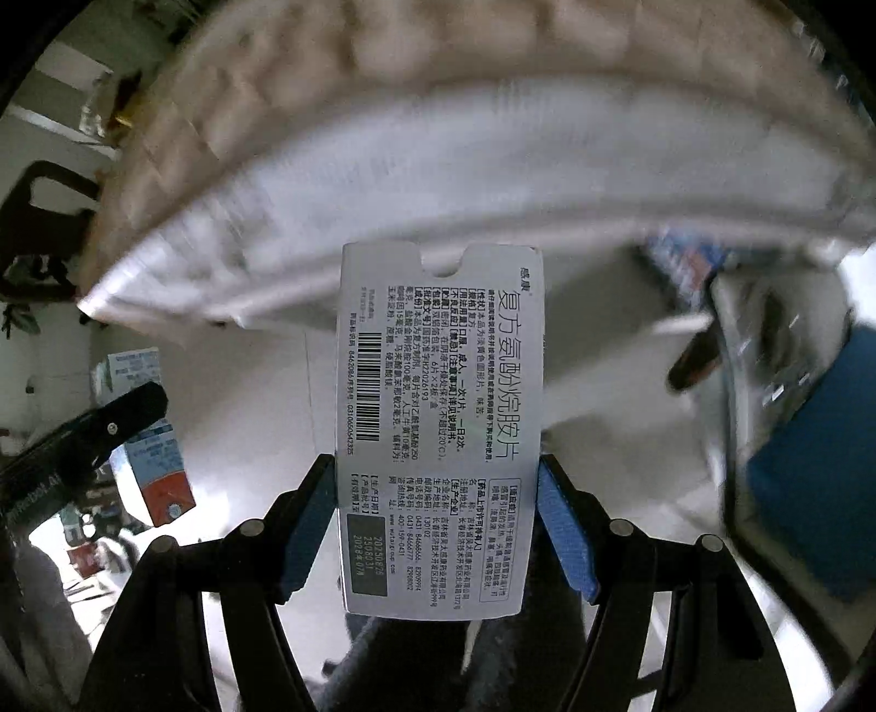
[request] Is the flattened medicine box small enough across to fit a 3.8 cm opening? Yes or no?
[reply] no
